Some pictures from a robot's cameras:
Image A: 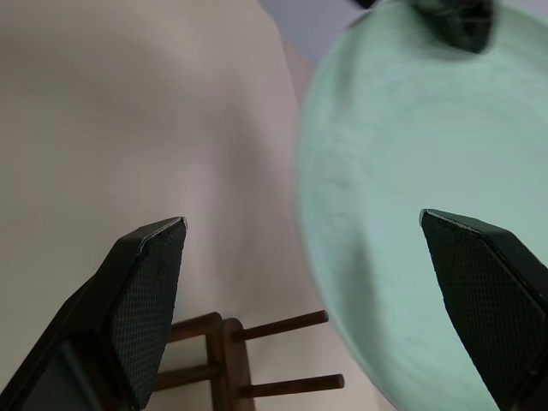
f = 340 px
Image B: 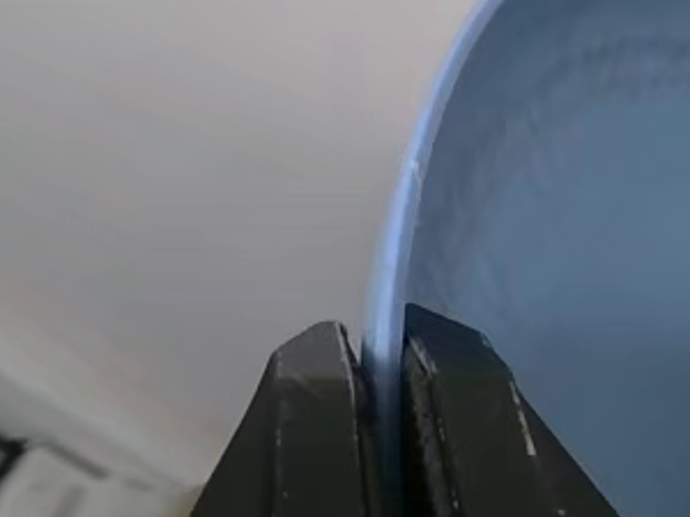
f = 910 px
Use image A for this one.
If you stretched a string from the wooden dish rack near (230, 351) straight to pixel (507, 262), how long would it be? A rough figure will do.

8 in

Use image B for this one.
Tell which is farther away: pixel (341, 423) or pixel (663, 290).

pixel (663, 290)

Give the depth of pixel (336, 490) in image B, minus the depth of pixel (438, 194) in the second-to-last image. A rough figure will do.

-3 in

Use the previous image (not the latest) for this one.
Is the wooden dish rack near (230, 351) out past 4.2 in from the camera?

yes

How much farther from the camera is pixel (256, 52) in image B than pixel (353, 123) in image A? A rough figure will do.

29 in

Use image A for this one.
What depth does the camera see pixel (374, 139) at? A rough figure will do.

6 in

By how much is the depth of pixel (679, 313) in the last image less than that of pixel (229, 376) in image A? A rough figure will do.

3 in

